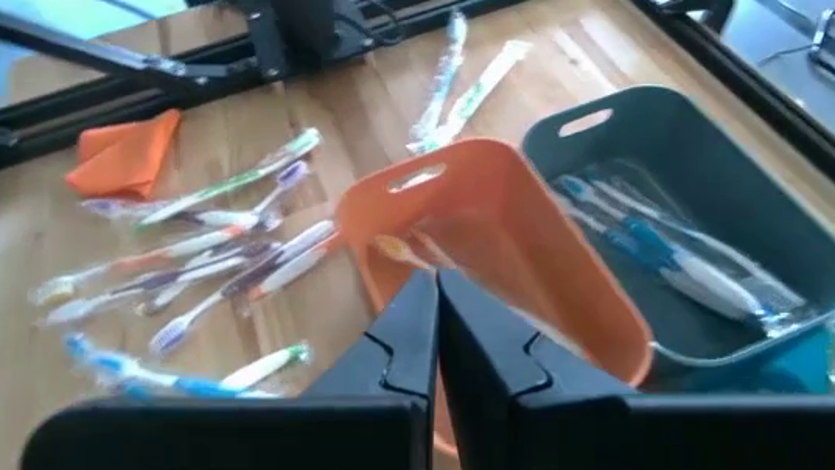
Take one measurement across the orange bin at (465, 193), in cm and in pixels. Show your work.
True size ≈ 18.8 cm
Edge pixels: (343, 197), (610, 276)
Size in pixels = √((610 - 343)² + (276 - 197)²) = 278 px
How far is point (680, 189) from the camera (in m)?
0.416
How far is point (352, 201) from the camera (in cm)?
37.2
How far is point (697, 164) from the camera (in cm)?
39.6
